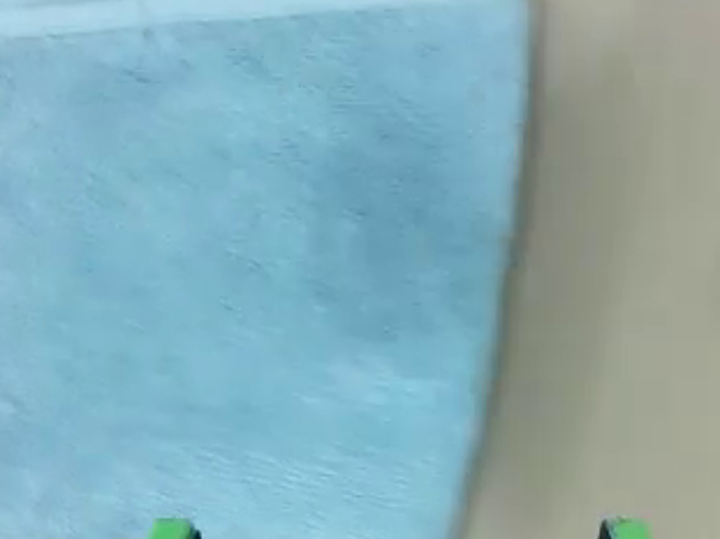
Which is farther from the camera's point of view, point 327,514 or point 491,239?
point 327,514

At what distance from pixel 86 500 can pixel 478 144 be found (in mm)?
161

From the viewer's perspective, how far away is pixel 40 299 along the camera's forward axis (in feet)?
0.791

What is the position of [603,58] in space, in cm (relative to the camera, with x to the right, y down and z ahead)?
(5.8, -5.2, 19.3)

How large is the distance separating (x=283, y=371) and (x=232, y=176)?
54mm

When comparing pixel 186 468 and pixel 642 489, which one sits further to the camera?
pixel 186 468

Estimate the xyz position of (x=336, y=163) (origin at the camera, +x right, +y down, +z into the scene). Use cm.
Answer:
(-0.6, -2.7, 20.9)

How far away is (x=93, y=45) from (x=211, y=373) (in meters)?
0.098

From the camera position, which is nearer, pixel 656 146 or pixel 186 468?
pixel 656 146

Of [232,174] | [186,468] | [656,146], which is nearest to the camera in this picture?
[656,146]

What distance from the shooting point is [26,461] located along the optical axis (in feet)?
0.817

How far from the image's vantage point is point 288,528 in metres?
0.233

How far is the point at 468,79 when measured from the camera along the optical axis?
198 millimetres

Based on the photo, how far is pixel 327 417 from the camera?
0.738 feet

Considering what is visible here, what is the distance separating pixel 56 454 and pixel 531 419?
146mm

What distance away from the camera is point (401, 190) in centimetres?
20.6

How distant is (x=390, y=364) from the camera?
0.218 metres

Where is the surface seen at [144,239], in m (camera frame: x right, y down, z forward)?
(-0.060, -0.009, 0.229)

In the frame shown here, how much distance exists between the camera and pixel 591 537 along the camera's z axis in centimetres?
21.7

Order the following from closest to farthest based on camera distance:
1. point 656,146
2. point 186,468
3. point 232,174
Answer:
1. point 656,146
2. point 232,174
3. point 186,468

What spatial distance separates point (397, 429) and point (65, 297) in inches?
4.12

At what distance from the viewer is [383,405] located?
22.1cm

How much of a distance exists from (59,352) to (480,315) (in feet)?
0.415
